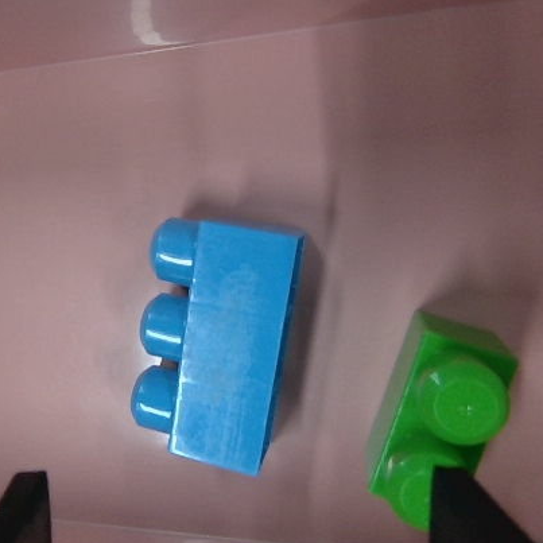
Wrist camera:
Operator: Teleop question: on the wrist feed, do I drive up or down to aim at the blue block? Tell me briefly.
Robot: Up, as the camera sees it.
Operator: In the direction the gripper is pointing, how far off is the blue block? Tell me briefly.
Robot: 3.2 in along the approach axis.
